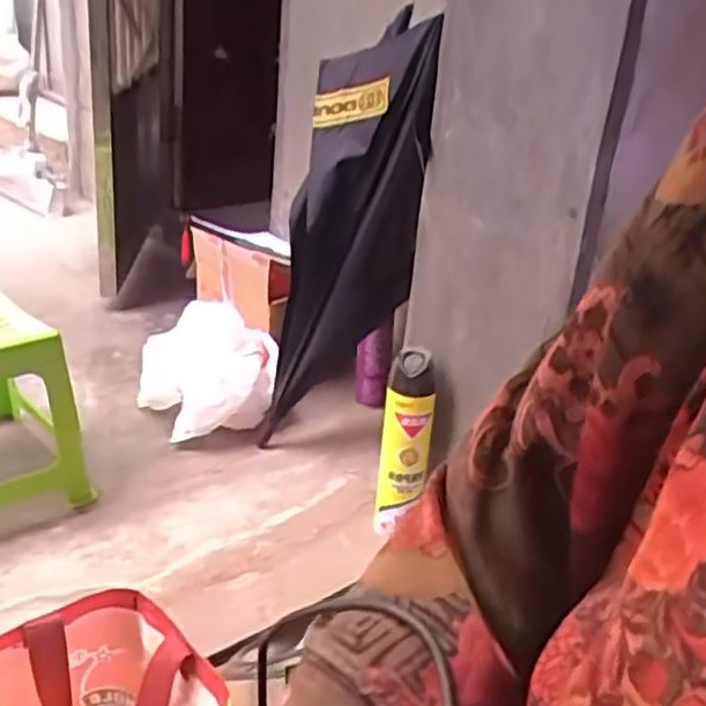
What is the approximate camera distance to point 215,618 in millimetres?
977

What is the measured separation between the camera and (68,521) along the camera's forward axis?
1143mm

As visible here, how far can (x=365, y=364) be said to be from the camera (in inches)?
56.12

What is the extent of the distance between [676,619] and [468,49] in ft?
2.64

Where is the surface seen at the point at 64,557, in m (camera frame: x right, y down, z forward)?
(-0.386, 0.273, 1.077)

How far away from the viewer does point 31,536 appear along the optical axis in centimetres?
110.4

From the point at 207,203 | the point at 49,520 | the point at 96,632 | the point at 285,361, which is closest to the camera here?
the point at 96,632

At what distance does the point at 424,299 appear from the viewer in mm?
1044

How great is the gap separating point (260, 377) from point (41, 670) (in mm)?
801

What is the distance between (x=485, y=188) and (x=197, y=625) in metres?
0.62

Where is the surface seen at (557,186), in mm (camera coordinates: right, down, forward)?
(226, -183, 895)

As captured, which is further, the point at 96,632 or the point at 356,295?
the point at 356,295

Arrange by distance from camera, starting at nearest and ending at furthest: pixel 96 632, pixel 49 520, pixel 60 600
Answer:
pixel 96 632 → pixel 60 600 → pixel 49 520

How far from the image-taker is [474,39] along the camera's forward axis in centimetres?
89.8

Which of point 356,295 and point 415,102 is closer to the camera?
point 415,102

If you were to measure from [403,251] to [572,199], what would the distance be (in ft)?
1.25

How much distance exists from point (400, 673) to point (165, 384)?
112.2 cm

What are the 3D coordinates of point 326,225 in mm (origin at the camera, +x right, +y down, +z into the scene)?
(-38, -183, 1167)

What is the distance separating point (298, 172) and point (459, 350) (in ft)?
2.86

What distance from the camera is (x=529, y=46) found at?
0.88 m

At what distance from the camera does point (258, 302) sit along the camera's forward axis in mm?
1461

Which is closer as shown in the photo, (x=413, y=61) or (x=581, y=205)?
(x=581, y=205)

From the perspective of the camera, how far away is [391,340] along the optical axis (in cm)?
143.7
